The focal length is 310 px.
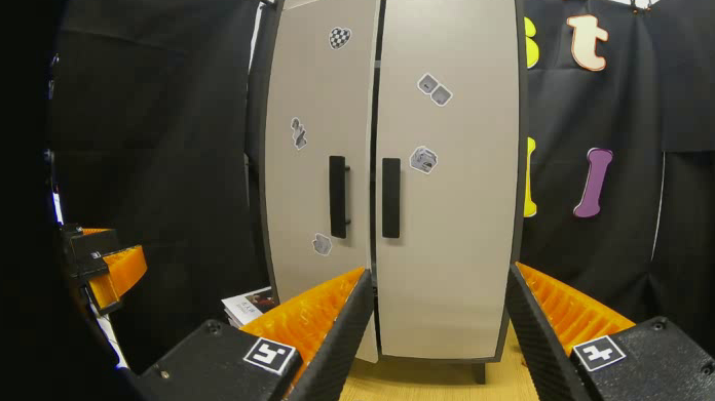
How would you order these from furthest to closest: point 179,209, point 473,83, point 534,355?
point 179,209 > point 473,83 > point 534,355

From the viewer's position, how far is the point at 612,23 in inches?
26.15

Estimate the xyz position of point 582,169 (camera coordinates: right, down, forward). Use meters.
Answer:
(0.780, -0.105, 0.876)

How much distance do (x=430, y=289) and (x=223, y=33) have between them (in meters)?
1.01

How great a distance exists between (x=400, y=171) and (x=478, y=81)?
20.9 cm

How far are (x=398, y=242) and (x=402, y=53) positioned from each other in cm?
36.2

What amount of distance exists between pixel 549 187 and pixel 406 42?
0.80 meters

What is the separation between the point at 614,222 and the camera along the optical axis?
2.887 feet

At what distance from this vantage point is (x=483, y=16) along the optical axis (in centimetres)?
40.4

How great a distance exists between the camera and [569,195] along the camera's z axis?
0.92 metres

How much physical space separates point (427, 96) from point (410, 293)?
0.39m

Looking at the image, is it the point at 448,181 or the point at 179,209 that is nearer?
the point at 448,181

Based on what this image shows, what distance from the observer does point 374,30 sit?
468mm

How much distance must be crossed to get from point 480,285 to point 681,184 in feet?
3.28

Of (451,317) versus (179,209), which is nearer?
(451,317)

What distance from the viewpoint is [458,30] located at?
420 millimetres

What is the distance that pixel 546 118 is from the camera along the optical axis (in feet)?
2.82

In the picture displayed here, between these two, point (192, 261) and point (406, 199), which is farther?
point (192, 261)

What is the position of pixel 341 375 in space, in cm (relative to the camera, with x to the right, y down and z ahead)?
(-1.2, 7.7, 9.9)

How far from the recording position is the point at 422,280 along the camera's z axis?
533mm

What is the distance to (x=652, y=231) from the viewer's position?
81.6cm

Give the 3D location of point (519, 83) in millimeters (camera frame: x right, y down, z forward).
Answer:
(254, -213, 417)

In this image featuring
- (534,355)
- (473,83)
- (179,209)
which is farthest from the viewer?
(179,209)
